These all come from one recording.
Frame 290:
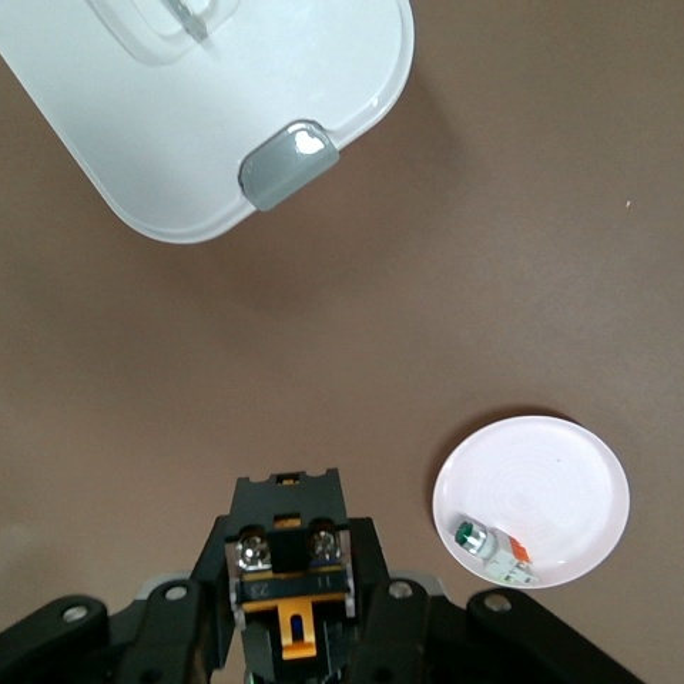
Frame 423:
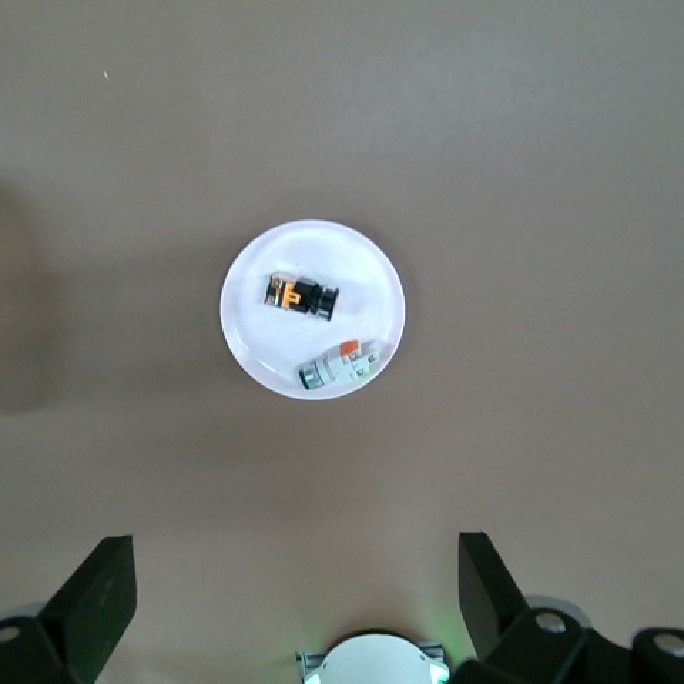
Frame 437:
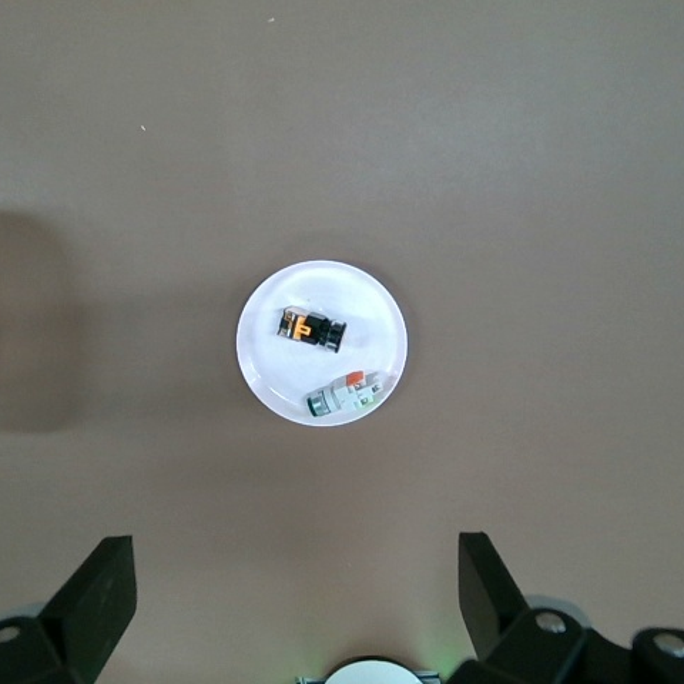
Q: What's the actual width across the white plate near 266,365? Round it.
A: 19 centimeters.
